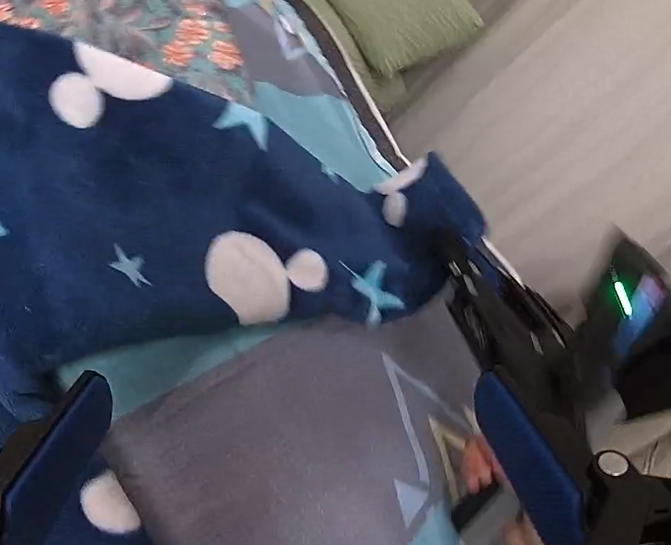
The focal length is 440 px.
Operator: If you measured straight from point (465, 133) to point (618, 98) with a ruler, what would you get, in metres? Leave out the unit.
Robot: 0.424
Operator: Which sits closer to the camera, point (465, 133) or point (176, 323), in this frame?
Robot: point (176, 323)
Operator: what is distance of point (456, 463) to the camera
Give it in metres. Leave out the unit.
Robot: 0.313
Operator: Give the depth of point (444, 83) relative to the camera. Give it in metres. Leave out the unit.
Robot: 1.065
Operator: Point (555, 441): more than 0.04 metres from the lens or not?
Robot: yes
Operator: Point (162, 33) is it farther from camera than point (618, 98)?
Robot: no
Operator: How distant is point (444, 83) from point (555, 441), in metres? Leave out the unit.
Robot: 1.148
